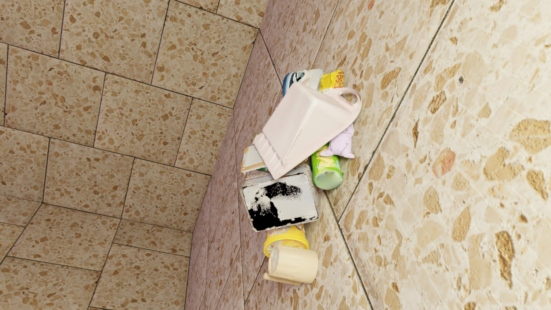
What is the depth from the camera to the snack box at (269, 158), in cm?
125.7
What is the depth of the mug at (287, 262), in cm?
99.7
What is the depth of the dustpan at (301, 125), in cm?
99.4
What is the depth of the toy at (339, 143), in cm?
95.7
